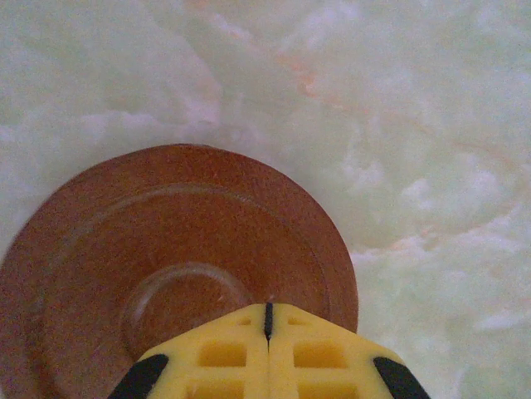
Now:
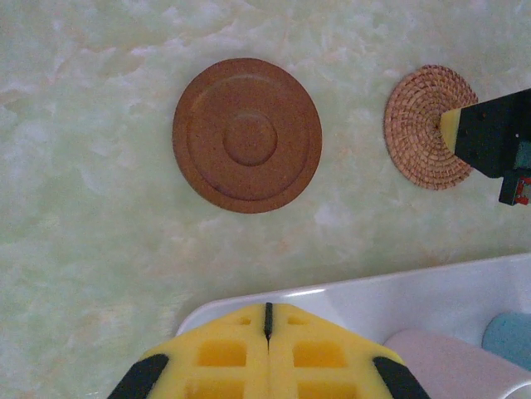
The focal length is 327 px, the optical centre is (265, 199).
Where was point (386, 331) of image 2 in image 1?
out of view
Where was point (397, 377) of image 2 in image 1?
on the gripper
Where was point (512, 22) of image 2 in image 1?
out of view
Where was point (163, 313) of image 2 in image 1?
out of view
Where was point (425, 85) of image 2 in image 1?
out of view
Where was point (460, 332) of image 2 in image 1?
out of view
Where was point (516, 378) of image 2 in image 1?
out of view
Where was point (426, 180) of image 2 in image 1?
out of view
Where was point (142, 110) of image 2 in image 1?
hidden
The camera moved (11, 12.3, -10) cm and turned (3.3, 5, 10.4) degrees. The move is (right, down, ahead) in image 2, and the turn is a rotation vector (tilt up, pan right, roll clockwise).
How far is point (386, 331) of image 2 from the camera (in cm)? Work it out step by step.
Match in image 1: out of view, so can't triangulate
Depth by eye ≈ 27.5 cm
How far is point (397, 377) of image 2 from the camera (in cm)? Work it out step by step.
Match in image 1: it moves with the camera, so can't triangulate
Depth by eye ≈ 5.6 cm
